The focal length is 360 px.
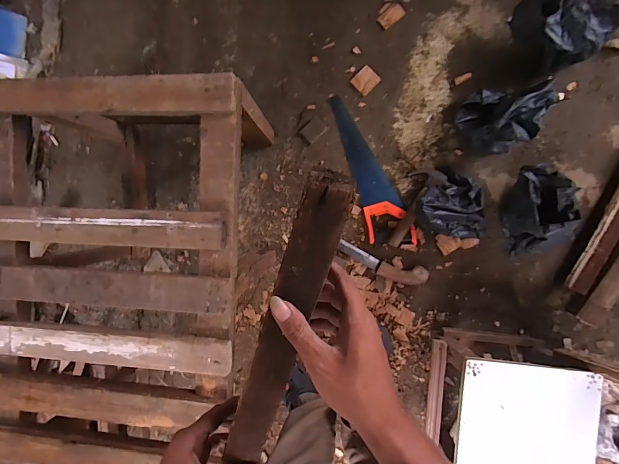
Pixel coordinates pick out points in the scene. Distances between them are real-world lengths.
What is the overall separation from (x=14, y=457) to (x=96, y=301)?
0.350 meters

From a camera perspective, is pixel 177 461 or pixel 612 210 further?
pixel 612 210

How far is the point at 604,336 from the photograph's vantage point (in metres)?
0.940

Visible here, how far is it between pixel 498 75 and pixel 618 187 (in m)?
0.390

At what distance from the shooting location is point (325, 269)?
29.5 cm

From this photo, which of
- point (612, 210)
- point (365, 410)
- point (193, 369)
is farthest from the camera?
point (612, 210)

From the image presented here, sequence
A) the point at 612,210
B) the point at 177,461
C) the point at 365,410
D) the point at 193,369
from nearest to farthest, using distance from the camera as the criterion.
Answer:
the point at 365,410
the point at 177,461
the point at 193,369
the point at 612,210

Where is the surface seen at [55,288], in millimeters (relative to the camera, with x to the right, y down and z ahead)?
(-440, 97, 598)

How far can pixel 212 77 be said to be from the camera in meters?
0.557

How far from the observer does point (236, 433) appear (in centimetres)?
36.5

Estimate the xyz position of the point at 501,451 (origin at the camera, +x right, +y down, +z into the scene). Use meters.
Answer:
(0.410, 0.472, 0.789)

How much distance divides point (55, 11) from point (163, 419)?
3.695ft

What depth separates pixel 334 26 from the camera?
0.943 metres

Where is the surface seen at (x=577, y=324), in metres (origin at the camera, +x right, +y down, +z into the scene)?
(0.670, 0.234, 0.942)

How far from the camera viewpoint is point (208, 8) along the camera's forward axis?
984 millimetres

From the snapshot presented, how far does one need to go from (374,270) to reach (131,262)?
2.315 feet

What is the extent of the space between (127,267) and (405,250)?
0.806m

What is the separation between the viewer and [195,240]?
57.1 centimetres

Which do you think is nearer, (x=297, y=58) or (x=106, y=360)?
(x=106, y=360)

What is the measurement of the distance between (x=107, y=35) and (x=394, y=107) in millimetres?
845

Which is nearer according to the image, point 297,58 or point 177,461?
point 177,461

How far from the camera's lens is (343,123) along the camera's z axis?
0.969m

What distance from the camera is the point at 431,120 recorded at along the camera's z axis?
96.5 cm
